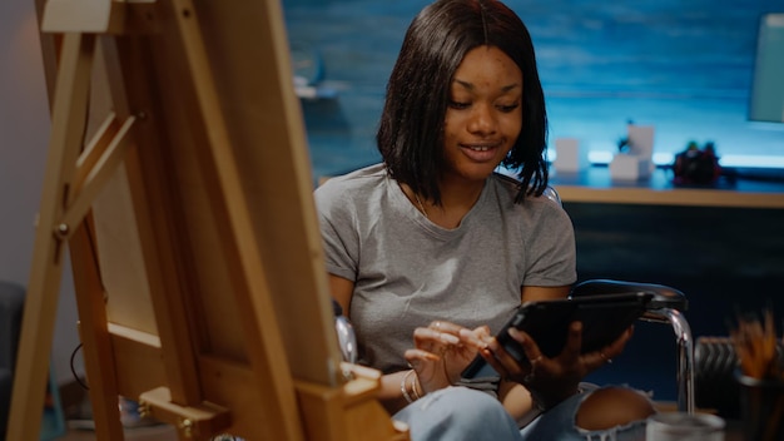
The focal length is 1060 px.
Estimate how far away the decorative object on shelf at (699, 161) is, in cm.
366.0
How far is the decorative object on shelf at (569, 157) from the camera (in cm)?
388.3
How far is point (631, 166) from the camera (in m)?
3.723
